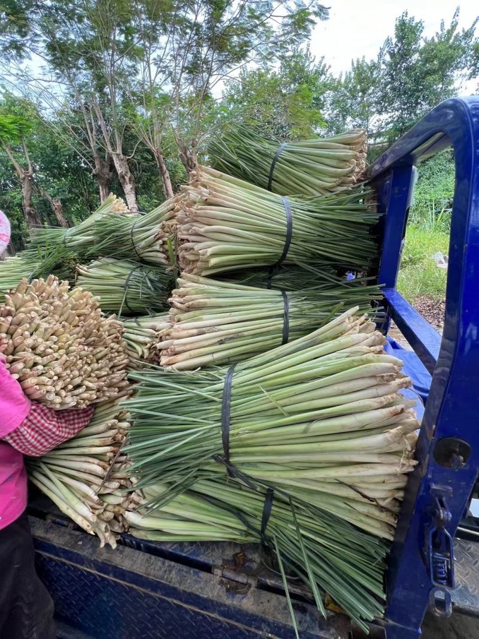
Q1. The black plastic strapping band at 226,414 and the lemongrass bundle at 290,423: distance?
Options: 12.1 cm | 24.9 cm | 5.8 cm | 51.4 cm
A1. 12.1 cm

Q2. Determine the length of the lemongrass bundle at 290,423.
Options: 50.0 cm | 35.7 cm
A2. 50.0 cm

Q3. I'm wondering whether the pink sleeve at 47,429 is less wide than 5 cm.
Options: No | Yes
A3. No

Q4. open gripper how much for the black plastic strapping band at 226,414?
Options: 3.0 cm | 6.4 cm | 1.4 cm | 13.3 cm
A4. 1.4 cm

